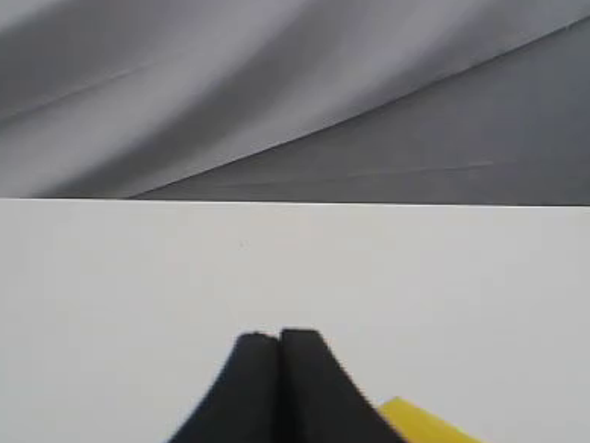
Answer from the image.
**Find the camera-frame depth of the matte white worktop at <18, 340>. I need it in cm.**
37.3cm

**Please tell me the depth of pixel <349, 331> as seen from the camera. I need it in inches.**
13.7in

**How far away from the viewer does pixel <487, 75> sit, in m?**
0.706m

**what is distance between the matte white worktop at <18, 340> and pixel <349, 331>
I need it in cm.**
16.6cm

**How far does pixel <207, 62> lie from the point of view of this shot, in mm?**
746mm

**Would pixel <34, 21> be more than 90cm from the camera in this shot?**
No

